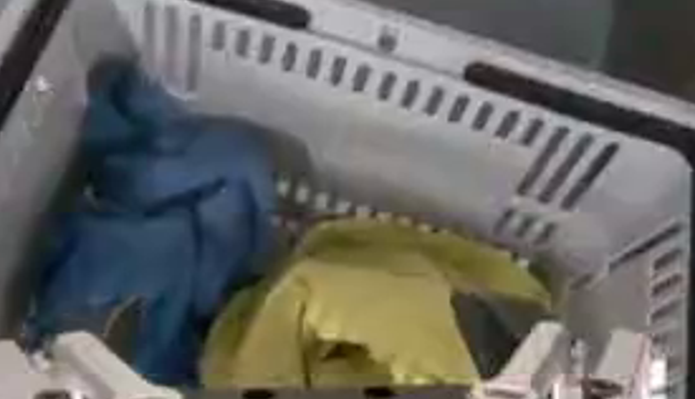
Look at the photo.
lens-to-spot at pixel column 387, row 157 distance (meters)	0.627
depth order the spot at pixel column 405, row 49 vs the spot at pixel column 483, row 208 - farther	spot at pixel column 483, row 208
camera depth of the spot at pixel column 387, row 236 (meters)	0.639
camera range to the spot at pixel column 660, row 228 (meters)	0.562
depth to the spot at pixel column 531, row 180 (meters)	0.603
the spot at pixel column 660, row 228 distance from the spot at pixel column 387, row 236 (meters)	0.188
sensor-to-spot at pixel column 425, row 112 distance (meters)	0.576
